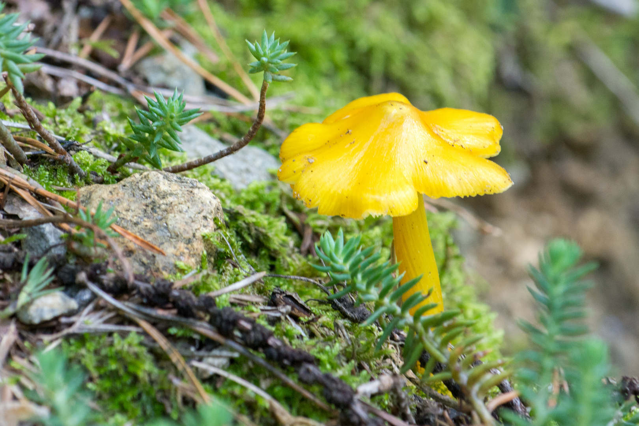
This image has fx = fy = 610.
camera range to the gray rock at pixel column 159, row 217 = 14 centimeters
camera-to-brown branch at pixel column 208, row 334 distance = 12 centimeters
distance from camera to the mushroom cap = 14 centimeters
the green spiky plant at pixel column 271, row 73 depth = 13 centimeters
